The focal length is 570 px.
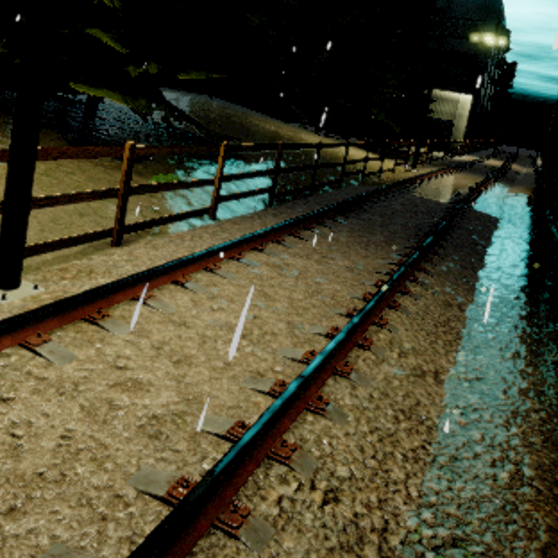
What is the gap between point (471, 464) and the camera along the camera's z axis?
436 centimetres

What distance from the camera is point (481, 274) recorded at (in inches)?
386

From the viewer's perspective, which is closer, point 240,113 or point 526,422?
point 526,422

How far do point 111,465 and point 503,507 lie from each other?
7.92ft

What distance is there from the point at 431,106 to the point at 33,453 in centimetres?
5057

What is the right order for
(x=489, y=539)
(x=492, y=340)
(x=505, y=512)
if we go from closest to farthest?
(x=489, y=539)
(x=505, y=512)
(x=492, y=340)

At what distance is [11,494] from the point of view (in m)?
3.17

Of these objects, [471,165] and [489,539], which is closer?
[489,539]

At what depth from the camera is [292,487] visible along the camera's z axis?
365 centimetres

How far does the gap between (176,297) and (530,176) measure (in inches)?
1460

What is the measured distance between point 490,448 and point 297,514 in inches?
72.7

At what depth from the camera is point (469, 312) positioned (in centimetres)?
774

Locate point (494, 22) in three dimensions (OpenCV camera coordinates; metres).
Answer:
(20.89, -24.91, 52.08)

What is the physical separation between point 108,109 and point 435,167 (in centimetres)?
2014

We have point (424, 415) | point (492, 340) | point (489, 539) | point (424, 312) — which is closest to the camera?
point (489, 539)

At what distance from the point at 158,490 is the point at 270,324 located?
8.82 ft

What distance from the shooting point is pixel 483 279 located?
9.49m

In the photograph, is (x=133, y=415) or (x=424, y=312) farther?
(x=424, y=312)

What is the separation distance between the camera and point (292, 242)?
9103 millimetres

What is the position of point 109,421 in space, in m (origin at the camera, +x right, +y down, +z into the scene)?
(-1.09, 0.87, 3.90)

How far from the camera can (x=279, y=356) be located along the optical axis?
5.22 m

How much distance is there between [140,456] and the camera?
11.9ft

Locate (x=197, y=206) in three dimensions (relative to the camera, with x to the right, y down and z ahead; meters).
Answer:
(-1.46, -1.35, 10.14)
